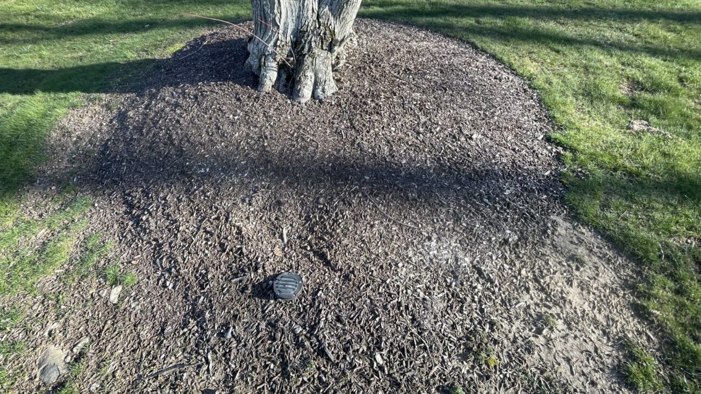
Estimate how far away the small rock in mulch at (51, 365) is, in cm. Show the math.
Edges: (51, 345), (51, 384)
Real span ≈ 20.9 cm
Apparent span = 384 - 345 = 39 px
Focal length ≈ 360 px
Depth = focal length * real span / apparent span = 360 * 20.9 / 39 = 192.9 cm
